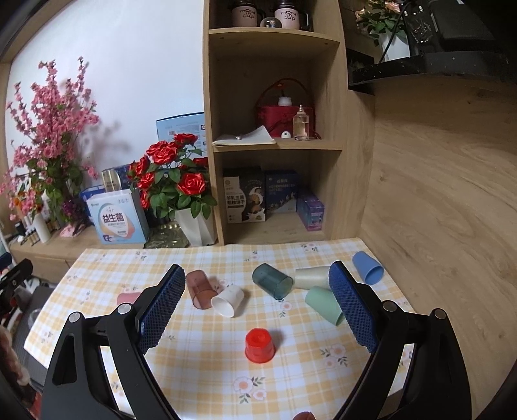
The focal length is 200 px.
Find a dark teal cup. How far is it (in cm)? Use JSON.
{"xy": [272, 280], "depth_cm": 47.6}
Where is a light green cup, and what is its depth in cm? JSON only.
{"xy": [323, 304], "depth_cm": 41.1}
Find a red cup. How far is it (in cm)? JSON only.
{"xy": [259, 345], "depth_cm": 31.0}
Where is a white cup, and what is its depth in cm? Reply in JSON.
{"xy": [228, 299], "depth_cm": 42.5}
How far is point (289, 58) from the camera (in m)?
0.650
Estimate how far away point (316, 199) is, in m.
0.849
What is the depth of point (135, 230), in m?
0.753
